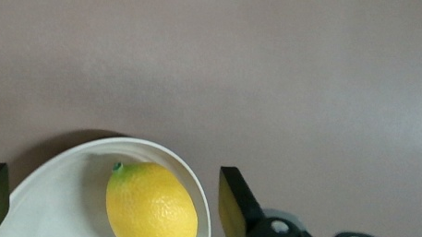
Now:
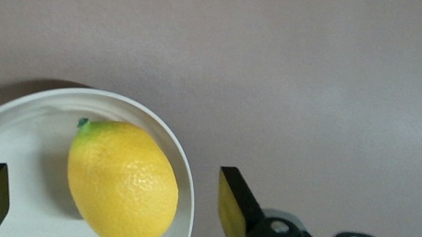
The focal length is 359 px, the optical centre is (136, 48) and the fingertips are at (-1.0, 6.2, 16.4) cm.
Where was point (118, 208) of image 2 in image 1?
[151, 236]
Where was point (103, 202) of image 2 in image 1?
[139, 231]
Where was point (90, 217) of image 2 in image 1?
out of view
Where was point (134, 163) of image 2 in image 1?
[161, 199]
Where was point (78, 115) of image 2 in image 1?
[112, 159]
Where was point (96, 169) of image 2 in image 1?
[131, 205]
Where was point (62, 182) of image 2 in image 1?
[100, 214]
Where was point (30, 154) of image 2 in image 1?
[74, 192]
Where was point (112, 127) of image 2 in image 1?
[141, 169]
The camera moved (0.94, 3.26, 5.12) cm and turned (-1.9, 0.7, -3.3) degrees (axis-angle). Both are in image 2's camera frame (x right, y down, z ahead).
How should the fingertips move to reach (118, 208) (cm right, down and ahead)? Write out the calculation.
Match in image 1: (151, 236)
Lens distortion: small
Corrected for the turn = (151, 236) rotated by (1.9, -0.7, 3.3) degrees = (136, 221)
Parallax in x = 136 - 118 = 18 px
Pixels from centre = 136 - 136 = 0 px
Depth = (focal length * move right - pixels from centre * move ahead) / parallax = (359 * 0.94 - 0 * 5.12) / 18 = (337.46 - 0) / 18 = 337.46 / 18 = 18.7 cm
Right of the camera = (x - centre x) * depth / focal length = (118 - 136) * 18.7 / 359 = -0.9 cm
Down from the camera = (y - centre y) * depth / focal length = (208 - 48) * 18.7 / 359 = 8.3 cm
Offset = (right, down, depth) - fingertips = (-0.9, 8.3, 18.7) - (-1.0, 6.2, 16.4) = (0.1, 2.1, 2.3) cm
Between the fingers? no
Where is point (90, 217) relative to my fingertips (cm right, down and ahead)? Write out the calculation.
Match in image 1: out of view, so can't triangulate
Estimated depth: about 20.2 cm
Right of the camera = (x - centre x) * depth / focal length = (90 - 136) * 20.2 / 359 = -2.6 cm
Down from the camera = (y - centre y) * depth / focal length = (217 - 48) * 20.2 / 359 = 9.5 cm
Offset = (right, down, depth) - fingertips = (-2.6, 9.5, 20.2) - (-1.0, 6.2, 16.4) = (-1.6, 3.3, 3.8) cm
Between the fingers? no
